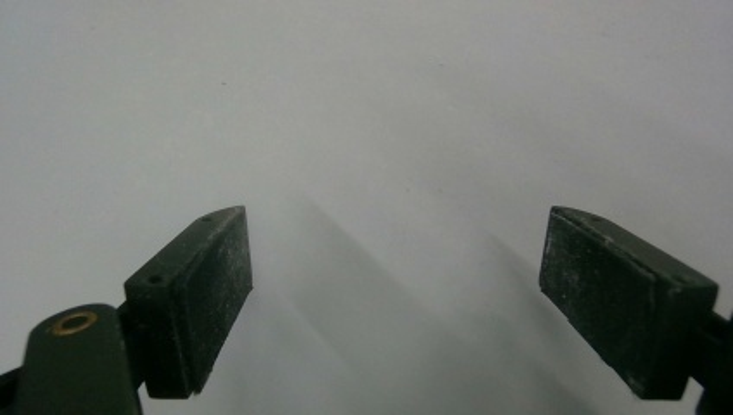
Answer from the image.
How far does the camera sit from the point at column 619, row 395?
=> Its depth is about 3.8 inches.
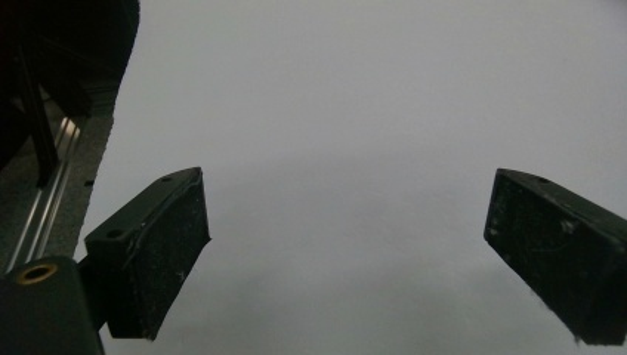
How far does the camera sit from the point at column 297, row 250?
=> Its depth is about 6.0 inches.
